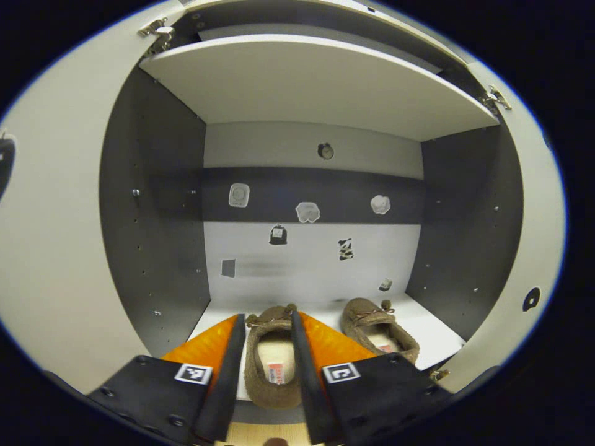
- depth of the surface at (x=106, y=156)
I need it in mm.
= 95
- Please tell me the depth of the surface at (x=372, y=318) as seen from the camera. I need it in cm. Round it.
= 25
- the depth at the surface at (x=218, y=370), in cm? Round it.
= 6
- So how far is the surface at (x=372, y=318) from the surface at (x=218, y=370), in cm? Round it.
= 26
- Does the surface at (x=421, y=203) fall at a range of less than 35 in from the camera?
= yep
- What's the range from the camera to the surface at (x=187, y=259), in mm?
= 278
